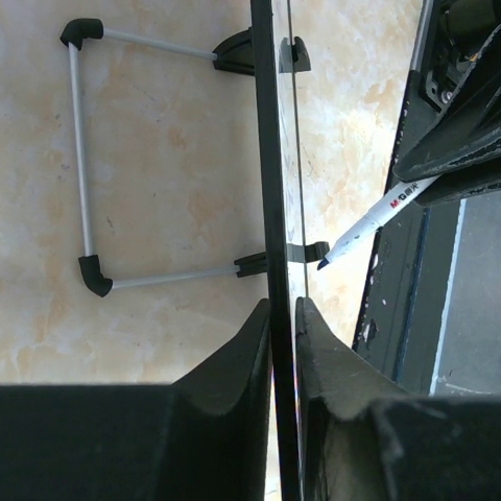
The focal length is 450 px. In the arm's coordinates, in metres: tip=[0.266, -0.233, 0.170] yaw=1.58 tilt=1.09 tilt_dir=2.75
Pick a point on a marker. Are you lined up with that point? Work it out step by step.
Marker: at (405, 192)
Going straight down, the gripper lands at: (133, 299)
Gap right in the picture ≈ 0.072 m
Gap up in the picture ≈ 0.049 m
Picture right, in the arm's axes = (cos(yaw), sin(yaw)) = (cos(1.58), sin(1.58)) = (-0.009, 1.000)
Picture up, in the arm's axes = (-sin(yaw), cos(yaw)) = (-1.000, -0.009)
Move = gap right * picture right + gap up * picture up = 0.072 * (-0.009, 1.000) + 0.049 * (-1.000, -0.009) = (-0.050, 0.072) m
New position = tip + move = (0.266, -0.233) + (-0.050, 0.072) = (0.216, -0.161) m
Length of the move = sqrt((-0.050)^2 + 0.072^2) = 0.088 m
Lined up (within 0.02 m)? 0.088 >= 0.02, so no
